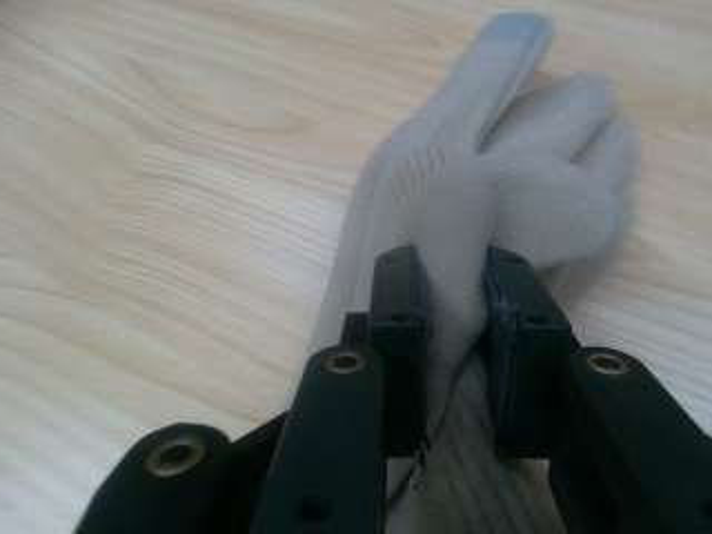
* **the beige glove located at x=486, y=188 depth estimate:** 4 in
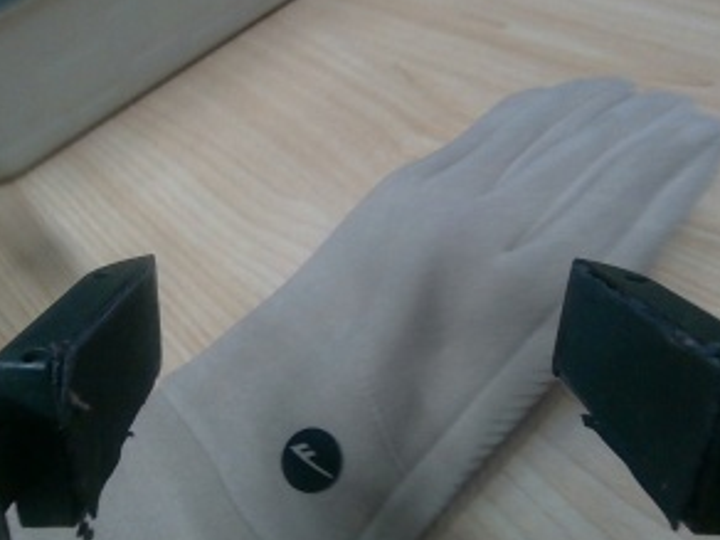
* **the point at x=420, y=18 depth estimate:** 12 in
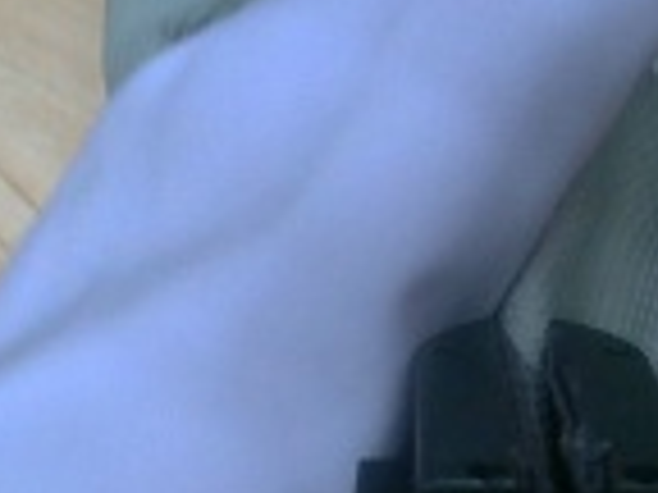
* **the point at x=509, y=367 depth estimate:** 4 in
